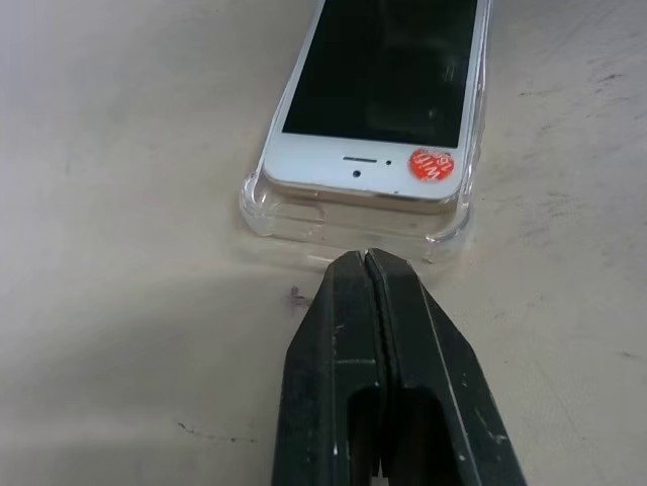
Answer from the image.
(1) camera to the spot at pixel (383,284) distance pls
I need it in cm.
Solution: Maybe 7.9cm.
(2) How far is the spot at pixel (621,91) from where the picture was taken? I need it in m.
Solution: It's roughly 0.112m from the lens.
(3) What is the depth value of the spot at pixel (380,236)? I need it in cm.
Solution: I'd say 10.4cm.
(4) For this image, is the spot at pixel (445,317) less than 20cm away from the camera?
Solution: Yes.
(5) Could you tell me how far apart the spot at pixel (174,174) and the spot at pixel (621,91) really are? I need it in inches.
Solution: 5.3in or so.
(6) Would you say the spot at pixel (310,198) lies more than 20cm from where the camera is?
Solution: No.
